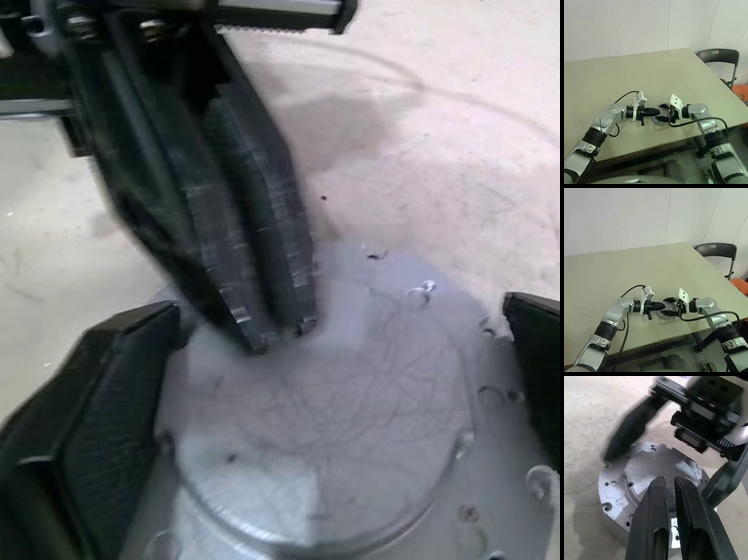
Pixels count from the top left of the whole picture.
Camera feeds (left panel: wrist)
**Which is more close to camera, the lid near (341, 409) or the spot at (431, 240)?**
lid near (341, 409)

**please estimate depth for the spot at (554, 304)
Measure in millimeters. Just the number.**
85

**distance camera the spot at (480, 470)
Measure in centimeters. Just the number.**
7.7

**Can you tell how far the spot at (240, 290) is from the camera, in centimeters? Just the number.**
8.4

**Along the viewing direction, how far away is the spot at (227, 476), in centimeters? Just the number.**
7.6

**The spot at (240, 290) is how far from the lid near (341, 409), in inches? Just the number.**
1.1

